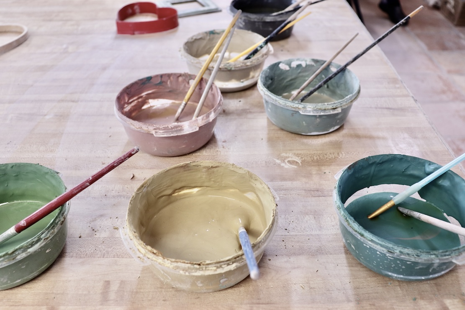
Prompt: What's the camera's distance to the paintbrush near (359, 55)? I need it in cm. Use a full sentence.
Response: The range from the camera to the paintbrush near (359, 55) is 78.2 cm.

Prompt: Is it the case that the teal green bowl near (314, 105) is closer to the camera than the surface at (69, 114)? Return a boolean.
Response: True

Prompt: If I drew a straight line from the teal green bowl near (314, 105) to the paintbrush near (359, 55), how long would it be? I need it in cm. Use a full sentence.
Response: The distance from the teal green bowl near (314, 105) to the paintbrush near (359, 55) is 11.1 cm.

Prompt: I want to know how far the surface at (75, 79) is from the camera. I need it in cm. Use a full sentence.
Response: The photo places the surface at (75, 79) at a depth of 94.0 cm.

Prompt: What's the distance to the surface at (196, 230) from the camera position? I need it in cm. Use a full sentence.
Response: The distance between the lens and the surface at (196, 230) is 63.0 cm.

